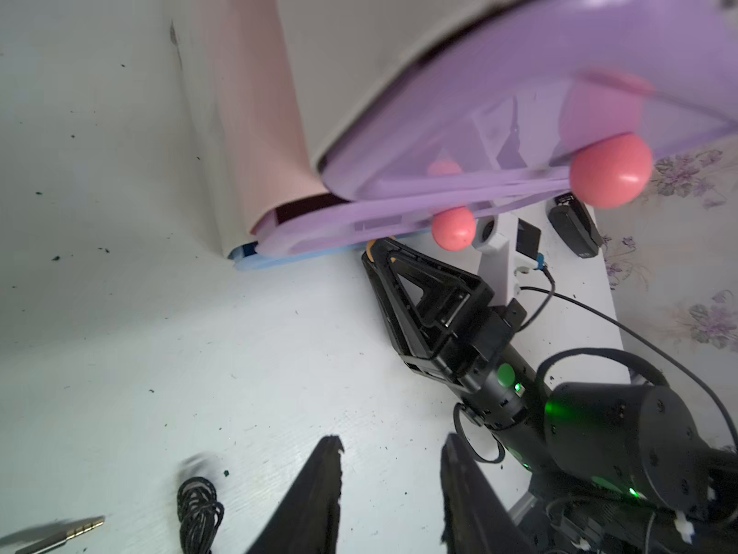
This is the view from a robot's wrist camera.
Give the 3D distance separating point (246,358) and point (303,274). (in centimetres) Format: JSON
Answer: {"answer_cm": 6.7}
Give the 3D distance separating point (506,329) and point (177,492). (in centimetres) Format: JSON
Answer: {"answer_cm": 22.0}
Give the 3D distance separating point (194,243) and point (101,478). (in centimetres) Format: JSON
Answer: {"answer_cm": 12.7}
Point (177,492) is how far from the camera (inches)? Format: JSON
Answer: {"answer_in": 7.5}
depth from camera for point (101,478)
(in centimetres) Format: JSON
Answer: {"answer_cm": 17.7}
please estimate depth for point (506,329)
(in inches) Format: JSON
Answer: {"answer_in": 8.0}
